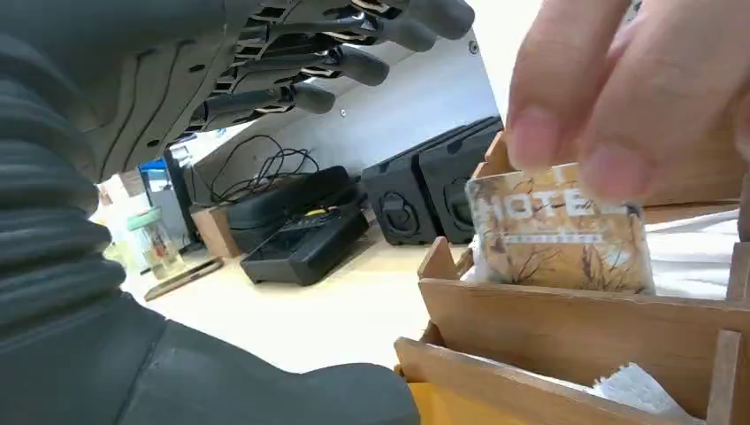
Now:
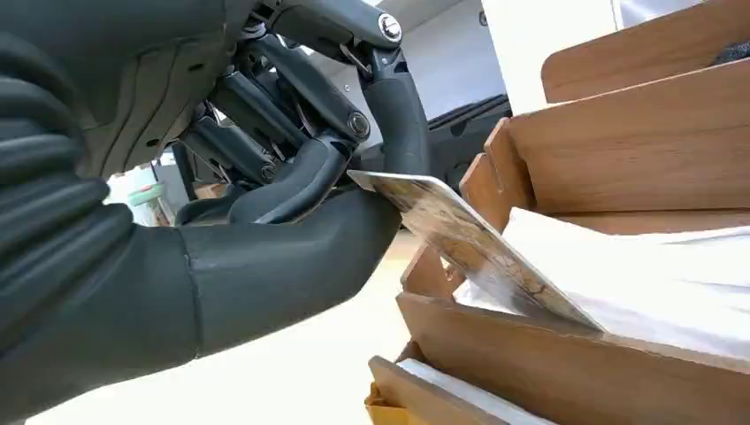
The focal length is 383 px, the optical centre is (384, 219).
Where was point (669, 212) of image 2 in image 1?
[648, 207]
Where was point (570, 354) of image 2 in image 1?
[573, 315]
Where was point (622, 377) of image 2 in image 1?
[616, 329]
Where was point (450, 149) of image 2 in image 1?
[447, 167]
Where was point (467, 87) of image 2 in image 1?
[458, 110]
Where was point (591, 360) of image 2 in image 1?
[590, 318]
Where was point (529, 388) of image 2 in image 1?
[539, 353]
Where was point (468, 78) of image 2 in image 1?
[459, 102]
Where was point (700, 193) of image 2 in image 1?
[673, 190]
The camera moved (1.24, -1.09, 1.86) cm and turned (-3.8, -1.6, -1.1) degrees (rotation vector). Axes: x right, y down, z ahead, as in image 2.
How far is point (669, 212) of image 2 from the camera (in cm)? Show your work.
Same point in image 1: (648, 207)
Lens distortion: small
Without the rotation = (648, 207) rotated by (3.8, 1.6, 1.1) degrees = (666, 186)
Parallax in y = 186 - 212 = -26 px
Pixels from centre = 186 - 219 = -33 px
Depth = (focal length × move down - pixels from centre × move ahead) / parallax = (383 × (-1.09) - (-33) × 1.86) / (-26) = (-417.47 - (-61.38)) / (-26) = -356.09 / (-26) = 13.7 cm
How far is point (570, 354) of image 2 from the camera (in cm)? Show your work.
Same point in image 1: (573, 315)
Lens distortion: small
Without the rotation = (573, 315) rotated by (3.8, 1.6, 1.1) degrees = (582, 293)
Parallax in y = 293 - 354 = -61 px
Pixels from centre = 293 - 219 = 74 px
Depth = (focal length × move down - pixels from centre × move ahead) / parallax = (383 × (-1.09) - 74 × 1.86) / (-61) = (-417.47 - 137.64) / (-61) = -555.11 / (-61) = 9.1 cm
